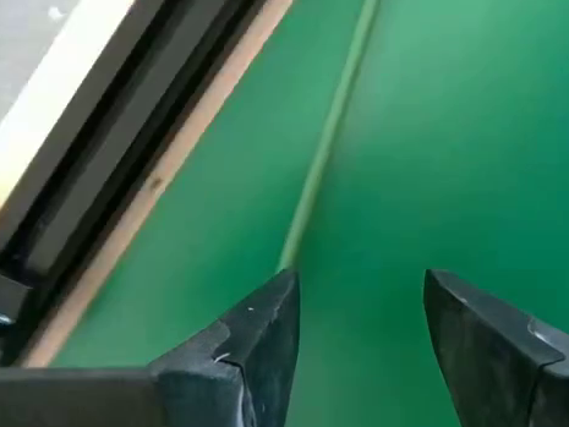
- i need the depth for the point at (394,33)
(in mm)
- 113 mm.
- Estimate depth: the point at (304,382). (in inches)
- 4.8 in.
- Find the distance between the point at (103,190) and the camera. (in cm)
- 11.9 cm.
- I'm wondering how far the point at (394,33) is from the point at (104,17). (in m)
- 0.079 m.
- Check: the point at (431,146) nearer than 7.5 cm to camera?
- No.
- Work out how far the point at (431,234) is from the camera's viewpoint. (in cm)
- 11.5 cm.
